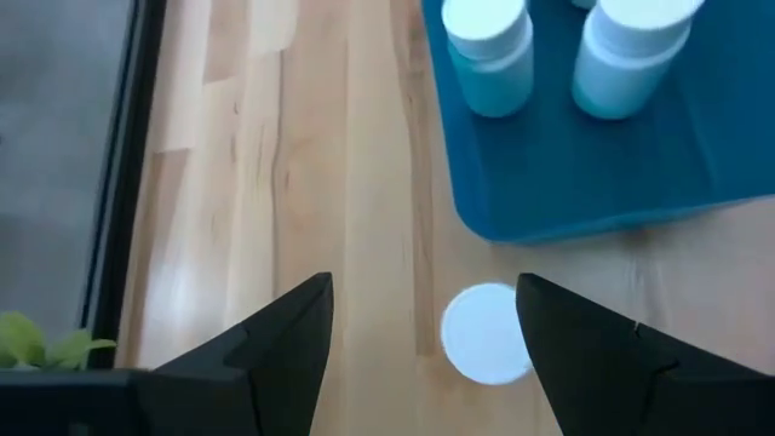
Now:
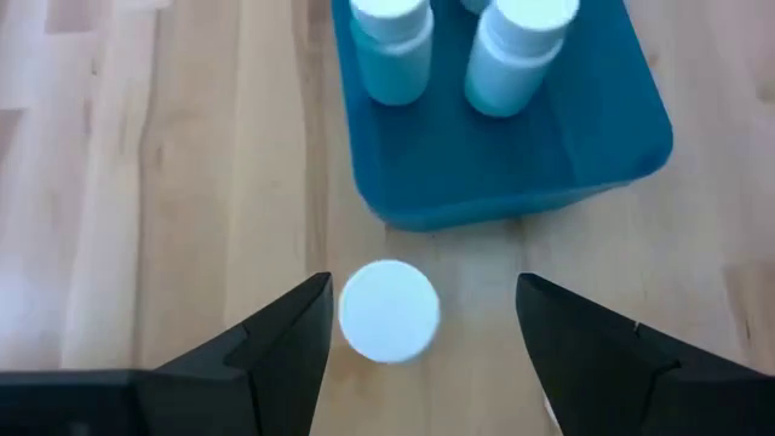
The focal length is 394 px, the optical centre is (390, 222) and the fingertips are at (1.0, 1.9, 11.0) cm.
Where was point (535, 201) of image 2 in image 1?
[655, 216]
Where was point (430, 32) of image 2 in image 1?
[530, 43]
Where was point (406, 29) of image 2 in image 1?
[503, 46]
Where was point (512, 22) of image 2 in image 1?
[621, 24]
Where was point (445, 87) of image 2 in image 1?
[551, 91]
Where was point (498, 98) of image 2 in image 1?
[610, 101]
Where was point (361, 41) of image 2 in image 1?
[458, 61]
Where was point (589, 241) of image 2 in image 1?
[731, 255]
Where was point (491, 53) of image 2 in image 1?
[598, 58]
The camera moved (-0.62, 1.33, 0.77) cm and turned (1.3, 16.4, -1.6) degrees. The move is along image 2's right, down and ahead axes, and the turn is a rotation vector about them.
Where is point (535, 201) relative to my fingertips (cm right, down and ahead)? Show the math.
In image 1: (655, 216)
Lens distortion: small
Without the rotation = (655, 216) rotated by (-1.3, -16.4, 1.6) degrees = (514, 230)
Shift in y = 230 - 201 = 29 px
Pixels from centre = 230 - 222 = 8 px
Depth = (focal length * move down - pixels from centre * move ahead) / shift = (394 * 1.33 - 8 * 0.77) / 29 = (524.02 - 6.16) / 29 = 517.86 / 29 = 17.9 cm
Right of the camera = (x - centre x) * depth / focal length = (535 - 390) * 17.9 / 394 = 6.6 cm
Down from the camera = (y - centre y) * depth / focal length = (201 - 222) * 17.9 / 394 = -1.0 cm
From the fingertips = (right, down, depth) - fingertips = (6.6, -1.0, 17.9) - (1.0, 1.9, 11.0) = (5.6, -2.9, 6.9) cm
Would the fingertips close on that exact spot? no
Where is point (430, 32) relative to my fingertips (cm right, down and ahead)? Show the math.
In image 1: (530, 43)
Lens distortion: small
Without the rotation = (530, 43) rotated by (-1.3, -16.4, 1.6) degrees = (415, 66)
Shift in y = 66 - 32 = 34 px
Pixels from centre = 66 - 222 = -156 px
Depth = (focal length * move down - pixels from centre * move ahead) / shift = (394 * 1.33 - (-156) * 0.77) / 34 = (524.02 - (-120.12)) / 34 = 644.14 / 34 = 18.9 cm
Right of the camera = (x - centre x) * depth / focal length = (430 - 390) * 18.9 / 394 = 1.9 cm
Down from the camera = (y - centre y) * depth / focal length = (32 - 222) * 18.9 / 394 = -9.1 cm
From the fingertips = (right, down, depth) - fingertips = (1.9, -9.1, 18.9) - (1.0, 1.9, 11.0) = (0.9, -11.0, 7.9) cm
Would the fingertips close on that exact spot? no
